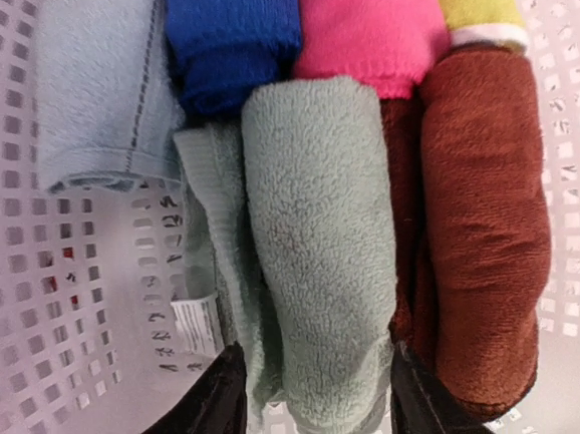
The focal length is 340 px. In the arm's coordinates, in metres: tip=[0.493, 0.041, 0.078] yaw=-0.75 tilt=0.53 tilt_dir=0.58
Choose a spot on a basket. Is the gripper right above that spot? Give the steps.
Basket: pixel (94, 361)
Where the gripper would land: (317, 354)
Error right in the picture ≈ -0.096 m
Error up in the picture ≈ -0.023 m
Picture right, in the arm's axes = (cos(yaw), sin(yaw)) = (cos(-0.75), sin(-0.75)) = (0.732, -0.682)
Picture up, in the arm's axes = (-sin(yaw), cos(yaw)) = (0.682, 0.732)
Move = error right × picture right + error up × picture up = -0.096 × (0.732, -0.682) + (-0.023) × (0.682, 0.732) = (-0.086, 0.049) m
New position = tip + move = (0.493, 0.041) + (-0.086, 0.049) = (0.407, 0.090) m
Length of the move = √((-0.086)² + 0.049²) = 0.099 m
Lined up (within 0.02 m)? 0.099 ≥ 0.02, so no
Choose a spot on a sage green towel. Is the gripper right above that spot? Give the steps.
Sage green towel: pixel (313, 137)
Where the gripper would land: (317, 354)
Error right in the picture ≈ 0.000 m
Error up in the picture ≈ 0.068 m
Picture right, in the arm's axes = (cos(yaw), sin(yaw)) = (cos(-0.75), sin(-0.75)) = (0.732, -0.682)
Picture up, in the arm's axes = (-sin(yaw), cos(yaw)) = (0.682, 0.732)
Move = error right × picture right + error up × picture up = 0.000 × (0.732, -0.682) + 0.068 × (0.682, 0.732) = (0.046, 0.050) m
New position = tip + move = (0.493, 0.041) + (0.046, 0.050) = (0.539, 0.091) m
Length of the move = √(0.046² + 0.050²) = 0.068 m
Lined up (within 0.02 m)? 0.068 ≥ 0.02, so no
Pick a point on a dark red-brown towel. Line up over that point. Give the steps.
Dark red-brown towel: pixel (487, 224)
Where the gripper would land: (317, 354)
Error right in the picture ≈ 0.060 m
Error up in the picture ≈ 0.041 m
Picture right, in the arm's axes = (cos(yaw), sin(yaw)) = (cos(-0.75), sin(-0.75)) = (0.732, -0.682)
Picture up, in the arm's axes = (-sin(yaw), cos(yaw)) = (0.682, 0.732)
Move = error right × picture right + error up × picture up = 0.060 × (0.732, -0.682) + 0.041 × (0.682, 0.732) = (0.072, -0.011) m
New position = tip + move = (0.493, 0.041) + (0.072, -0.011) = (0.565, 0.030) m
Length of the move = √(0.072² + (-0.011)²) = 0.073 m
Lined up to begin with (within 0.02 m)? 0.073 ≥ 0.02, so no
